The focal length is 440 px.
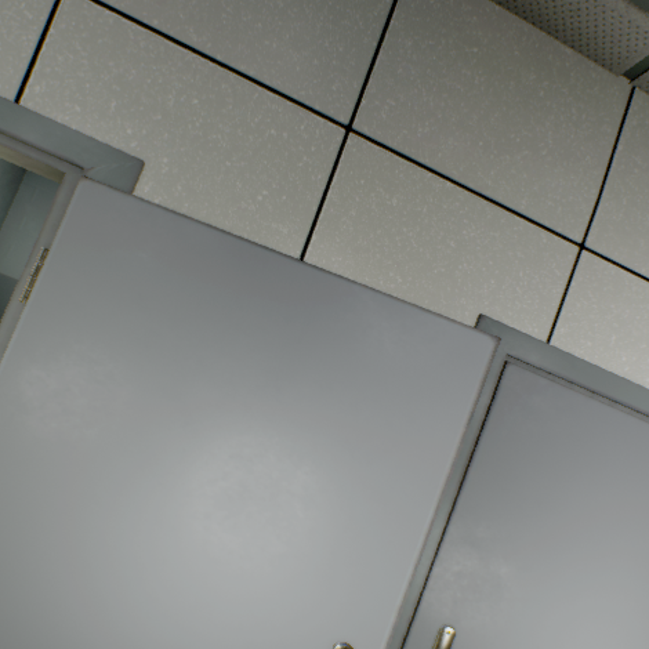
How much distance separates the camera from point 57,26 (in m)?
1.44

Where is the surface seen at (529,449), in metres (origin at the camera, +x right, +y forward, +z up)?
(0.77, 1.65, -0.48)

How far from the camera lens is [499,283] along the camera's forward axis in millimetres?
1687

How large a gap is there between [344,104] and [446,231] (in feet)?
1.88

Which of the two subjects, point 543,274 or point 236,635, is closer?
point 236,635

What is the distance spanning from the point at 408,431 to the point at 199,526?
653mm

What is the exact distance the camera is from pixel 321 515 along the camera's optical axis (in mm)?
1221

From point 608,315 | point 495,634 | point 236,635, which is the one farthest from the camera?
point 608,315

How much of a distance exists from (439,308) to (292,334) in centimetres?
63

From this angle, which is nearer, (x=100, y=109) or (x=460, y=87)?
(x=100, y=109)

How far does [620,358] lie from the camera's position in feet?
5.82

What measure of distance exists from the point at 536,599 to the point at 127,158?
2.13m

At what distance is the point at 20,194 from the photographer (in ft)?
15.7

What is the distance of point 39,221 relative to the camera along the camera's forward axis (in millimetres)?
4812

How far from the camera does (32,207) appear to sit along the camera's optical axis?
481 centimetres

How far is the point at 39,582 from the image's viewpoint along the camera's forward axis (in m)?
1.17

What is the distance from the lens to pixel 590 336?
175cm

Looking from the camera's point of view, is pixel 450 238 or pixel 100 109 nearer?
pixel 100 109

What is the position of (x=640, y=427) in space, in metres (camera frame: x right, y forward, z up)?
(1.25, 1.75, -0.41)

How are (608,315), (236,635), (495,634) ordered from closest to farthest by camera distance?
(236,635)
(495,634)
(608,315)

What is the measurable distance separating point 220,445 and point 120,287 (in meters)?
0.54

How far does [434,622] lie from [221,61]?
2086 millimetres

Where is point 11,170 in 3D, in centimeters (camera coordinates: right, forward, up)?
(-318, 457, 155)
